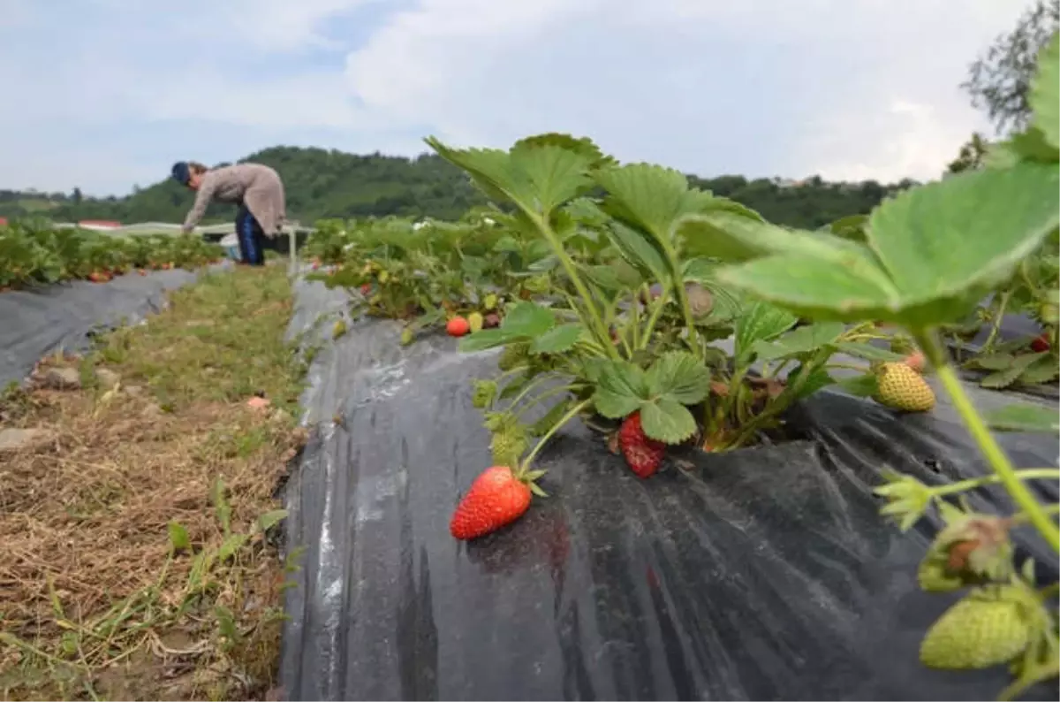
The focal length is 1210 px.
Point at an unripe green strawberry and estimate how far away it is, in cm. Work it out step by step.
Location: (980, 631)
Endpoints: (920, 658), (1032, 610)
Apparent size = sqrt((1032 - 920)**2 + (658 - 610)**2) = 122 px
Actual size ~ 3.1 cm
Depth = focal length * actual size / apparent size = 1210 * 3.1 / 122 = 30.7 cm
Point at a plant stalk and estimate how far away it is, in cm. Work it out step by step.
Location: (574, 280)
Endpoints: (526, 209), (619, 358)
Apparent size = sqrt((619 - 526)**2 + (358 - 209)**2) = 176 px
Actual size ~ 8.4 cm
Depth = focal length * actual size / apparent size = 1210 * 8.4 / 176 = 57.8 cm
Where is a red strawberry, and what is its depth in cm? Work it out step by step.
Location: (491, 503)
Endpoints: (451, 533), (525, 476)
Apparent size = sqrt((525 - 451)**2 + (533 - 476)**2) = 93 px
Actual size ~ 4.2 cm
Depth = focal length * actual size / apparent size = 1210 * 4.2 / 93 = 54.6 cm
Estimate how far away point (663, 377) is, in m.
0.55
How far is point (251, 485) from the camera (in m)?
0.74
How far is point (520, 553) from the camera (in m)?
0.53
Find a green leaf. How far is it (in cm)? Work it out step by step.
Location: (811, 287)
Endpoints: (720, 270), (894, 302)
Apparent size = sqrt((894 - 720)**2 + (302 - 270)**2) = 177 px
Actual size ~ 4.3 cm
Depth = focal length * actual size / apparent size = 1210 * 4.3 / 177 = 29.4 cm
